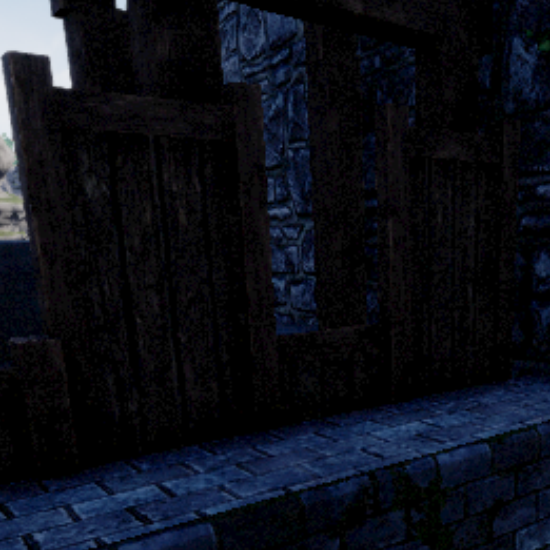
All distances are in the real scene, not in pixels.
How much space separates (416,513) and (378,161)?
206 centimetres

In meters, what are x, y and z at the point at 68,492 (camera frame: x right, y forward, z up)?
(-0.85, 2.85, -0.92)

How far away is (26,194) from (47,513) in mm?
1302

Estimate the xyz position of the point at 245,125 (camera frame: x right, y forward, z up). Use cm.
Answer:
(-11, 354, 67)

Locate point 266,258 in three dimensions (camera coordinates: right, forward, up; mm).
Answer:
(-21, 3600, 55)

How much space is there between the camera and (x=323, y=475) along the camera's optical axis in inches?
112

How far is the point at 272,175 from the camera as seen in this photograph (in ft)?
28.6

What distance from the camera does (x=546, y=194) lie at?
4.72m

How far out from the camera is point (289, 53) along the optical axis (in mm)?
8116

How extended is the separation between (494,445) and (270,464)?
1.15m

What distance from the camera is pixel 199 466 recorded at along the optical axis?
3.07 m

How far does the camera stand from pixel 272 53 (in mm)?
8490

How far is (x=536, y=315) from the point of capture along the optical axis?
4800 millimetres

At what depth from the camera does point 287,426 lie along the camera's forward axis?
3.67 metres

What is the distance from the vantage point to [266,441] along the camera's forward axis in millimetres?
3412
